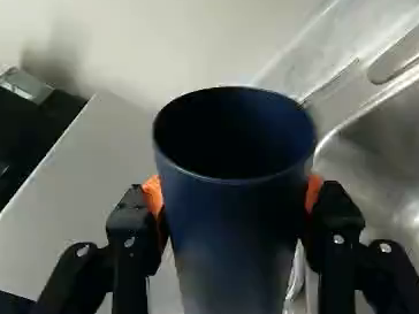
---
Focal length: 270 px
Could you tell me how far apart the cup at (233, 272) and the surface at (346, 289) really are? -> 5.0cm
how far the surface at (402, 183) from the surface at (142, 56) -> 51.3cm
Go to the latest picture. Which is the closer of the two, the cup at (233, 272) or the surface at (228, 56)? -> The cup at (233, 272)
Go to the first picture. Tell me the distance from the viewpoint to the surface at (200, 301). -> 16.0cm
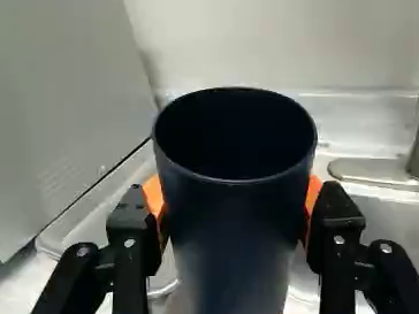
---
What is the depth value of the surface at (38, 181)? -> 40.0cm
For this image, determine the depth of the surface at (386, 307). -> 11.2cm
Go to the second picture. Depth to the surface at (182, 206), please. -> 10.8cm
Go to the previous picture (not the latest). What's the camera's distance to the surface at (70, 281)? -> 11.8cm
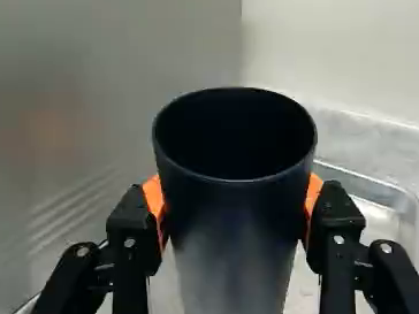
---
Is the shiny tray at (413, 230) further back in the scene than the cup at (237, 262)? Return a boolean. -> True
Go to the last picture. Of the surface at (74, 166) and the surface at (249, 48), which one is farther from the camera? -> The surface at (249, 48)
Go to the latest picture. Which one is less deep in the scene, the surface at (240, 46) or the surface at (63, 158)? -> The surface at (63, 158)
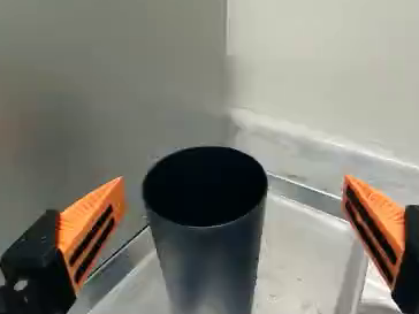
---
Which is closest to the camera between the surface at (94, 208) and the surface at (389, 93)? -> The surface at (94, 208)
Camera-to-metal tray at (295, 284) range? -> 31.6cm
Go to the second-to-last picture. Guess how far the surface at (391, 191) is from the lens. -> 30.8cm
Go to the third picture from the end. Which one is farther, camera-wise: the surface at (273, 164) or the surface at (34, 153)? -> The surface at (34, 153)
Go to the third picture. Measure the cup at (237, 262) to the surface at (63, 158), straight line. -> 13.8cm
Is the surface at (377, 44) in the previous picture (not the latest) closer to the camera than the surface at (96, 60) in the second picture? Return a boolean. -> True
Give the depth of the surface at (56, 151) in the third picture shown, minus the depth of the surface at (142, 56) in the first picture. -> -35.7cm
